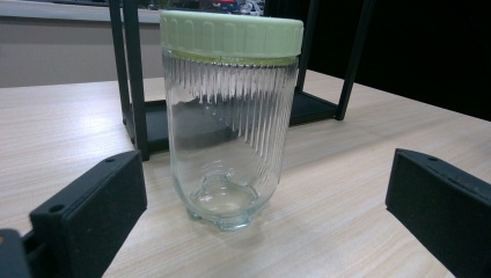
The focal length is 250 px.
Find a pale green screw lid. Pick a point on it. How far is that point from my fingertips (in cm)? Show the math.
Where the fingertips would meet: pixel (266, 155), depth ≈ 11.4 cm
Pale green screw lid: pixel (199, 33), depth ≈ 11.2 cm
Forward = object depth - fingertip depth = 11.2 - 11.4 = -0.2 cm
Right of the fingertips ≈ -3.0 cm
Down from the fingertips ≈ -5.5 cm
Straight-line distance = √(forward² + right² + down²) = √((-0.2)² + (-3.0)² + (-5.5)²) = 6.3 cm
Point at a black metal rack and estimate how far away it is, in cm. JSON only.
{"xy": [144, 112], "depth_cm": 22.8}
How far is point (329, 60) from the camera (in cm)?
125.7
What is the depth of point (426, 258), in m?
0.17
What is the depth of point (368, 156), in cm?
28.9
